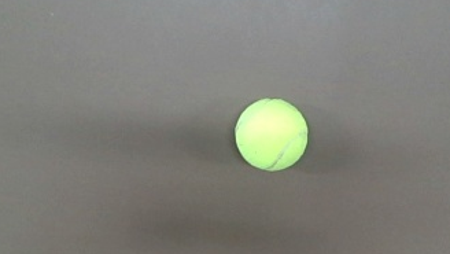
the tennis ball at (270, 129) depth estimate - 47 cm
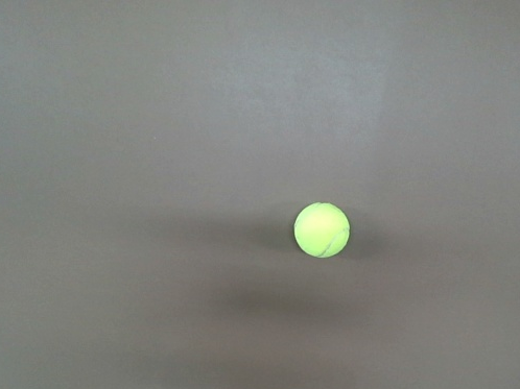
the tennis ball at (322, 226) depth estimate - 47 cm
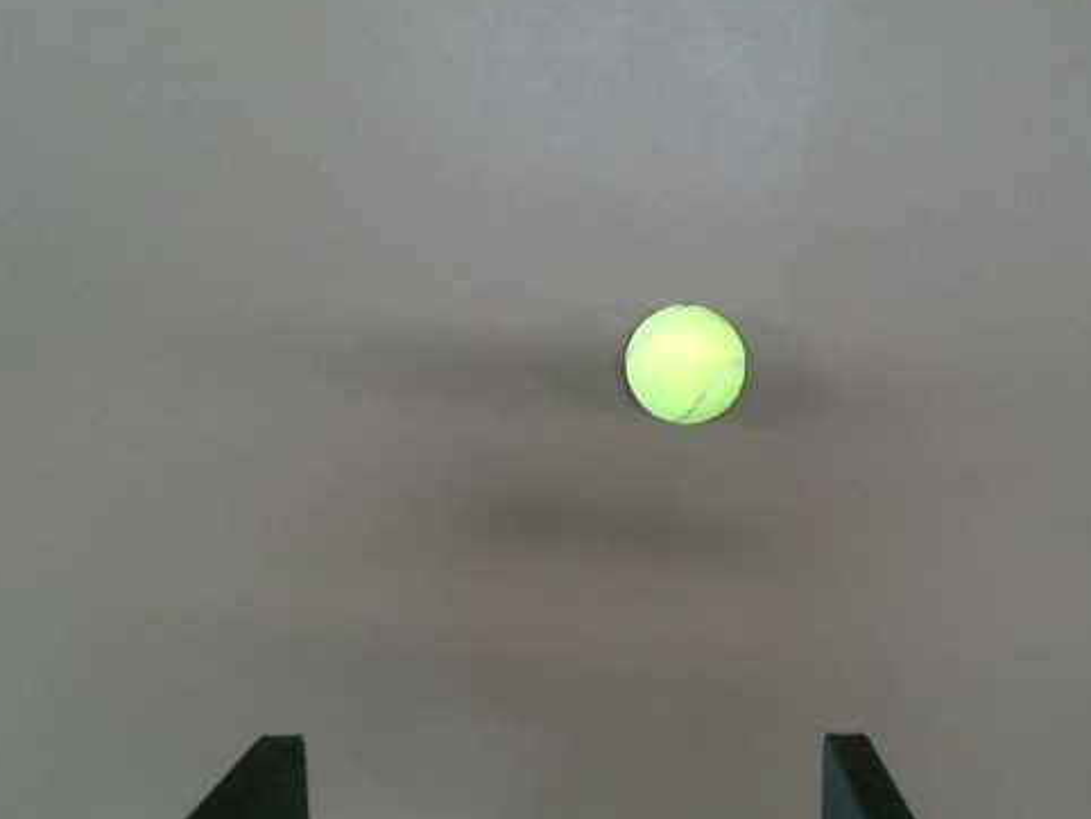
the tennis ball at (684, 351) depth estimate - 47 cm
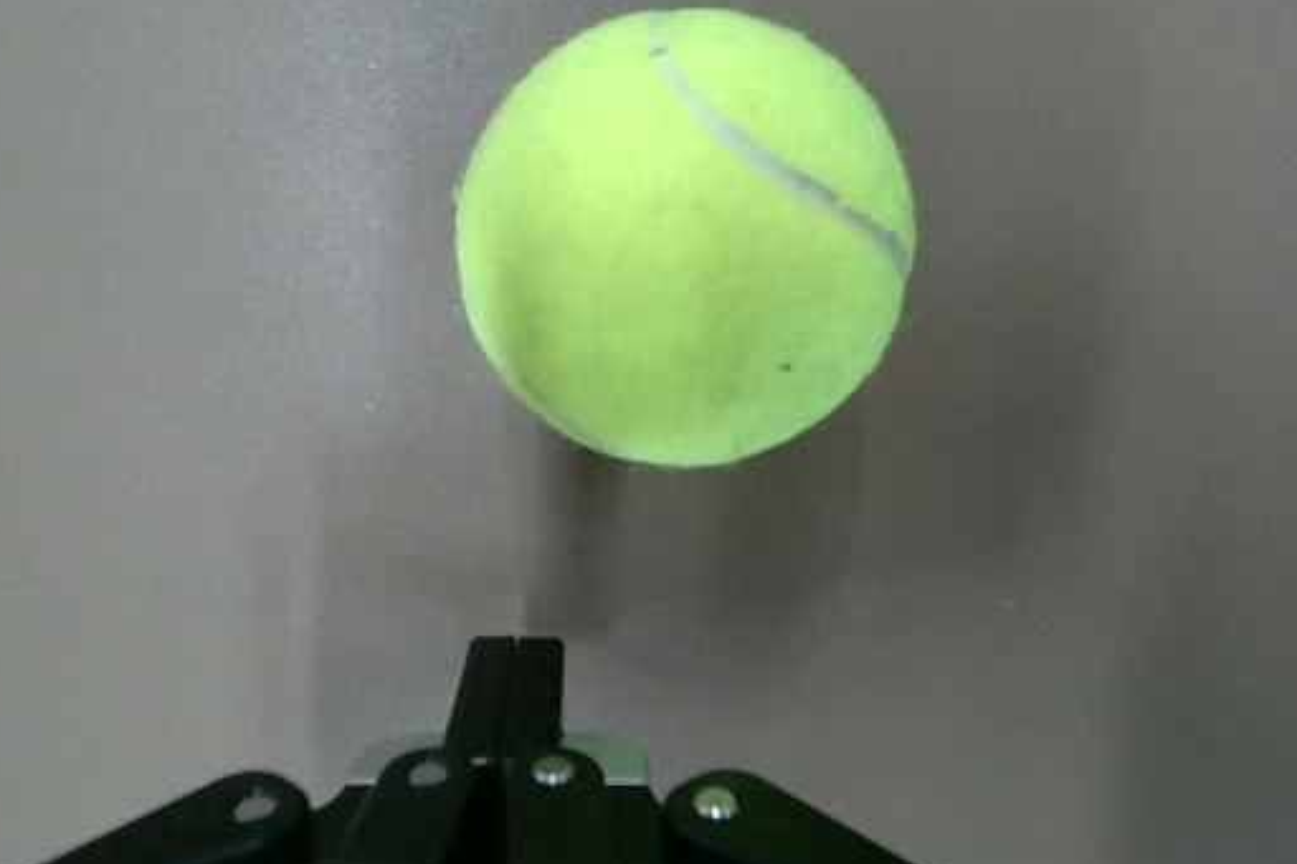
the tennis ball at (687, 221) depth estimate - 12 cm
